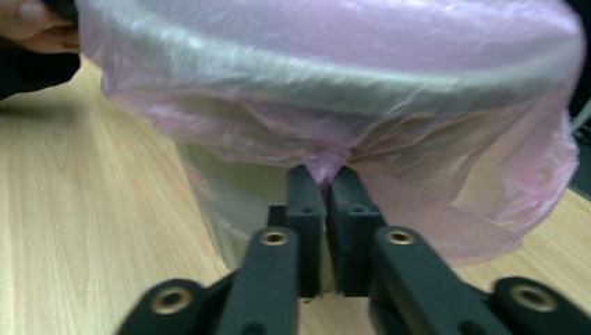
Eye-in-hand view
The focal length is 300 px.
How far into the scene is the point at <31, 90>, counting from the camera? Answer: 0.327 m.
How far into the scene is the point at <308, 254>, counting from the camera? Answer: 0.077 m.
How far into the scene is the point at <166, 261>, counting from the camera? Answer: 0.243 m.
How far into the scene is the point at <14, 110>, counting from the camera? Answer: 0.356 m.
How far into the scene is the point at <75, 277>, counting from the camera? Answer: 0.228 m.
